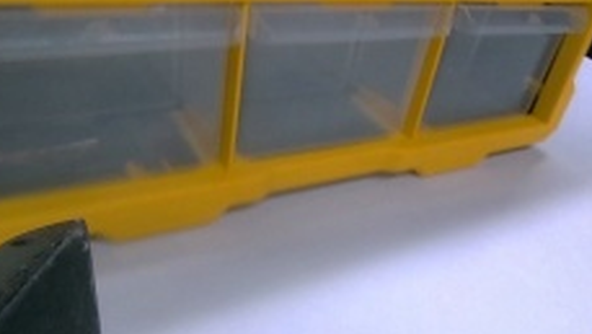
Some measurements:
(1) How far away from the viewer does the point at [489, 94] sit? Use a full sentence.
Solution: Looking through the camera, the point at [489, 94] is about 37.2 cm away.
(2) what is distance of the point at [73, 50] to the camera
Tell me briefly.
Solution: The camera depth at the point at [73, 50] is 20.6 cm.
(3) camera to the point at [358, 159] distance pls
Use a full sentence.
Solution: From where the picture was taken, the point at [358, 159] is about 31.9 cm away.
(4) How much distance separates the camera from the point at [262, 107]? Use a full sentence.
Solution: The range from the camera to the point at [262, 107] is 27.8 cm.
(5) Depth estimate for the point at [208, 159], please. Use a full sentence.
Solution: The camera is separated from the point at [208, 159] by 27.7 cm.
(6) Less than 18 cm from the camera: is that where the point at [435, 174] is? True or false?
Solution: false
